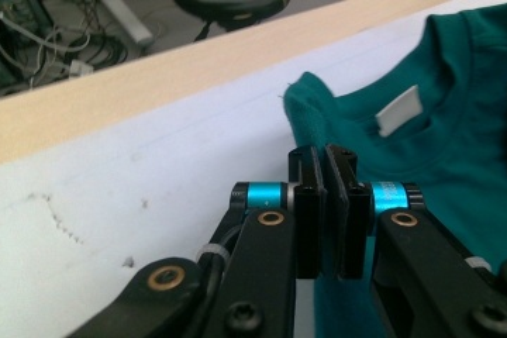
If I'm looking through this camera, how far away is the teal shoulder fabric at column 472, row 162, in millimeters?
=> About 205 mm
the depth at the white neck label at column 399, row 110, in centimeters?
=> About 19.5 cm
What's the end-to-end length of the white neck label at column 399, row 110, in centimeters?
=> About 3.4 cm
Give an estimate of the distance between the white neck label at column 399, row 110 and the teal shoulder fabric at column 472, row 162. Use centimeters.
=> About 6.3 cm
